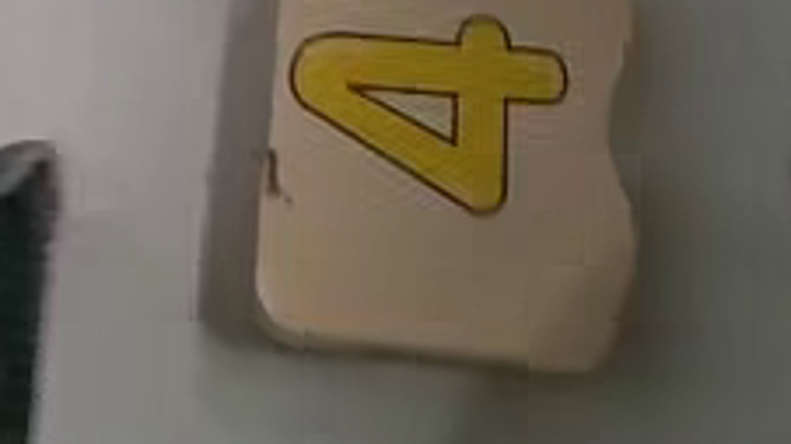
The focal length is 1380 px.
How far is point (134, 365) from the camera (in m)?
0.099
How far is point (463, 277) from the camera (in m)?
0.101
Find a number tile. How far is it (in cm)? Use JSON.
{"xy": [439, 201], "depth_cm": 10.4}
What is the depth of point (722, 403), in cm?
10.1
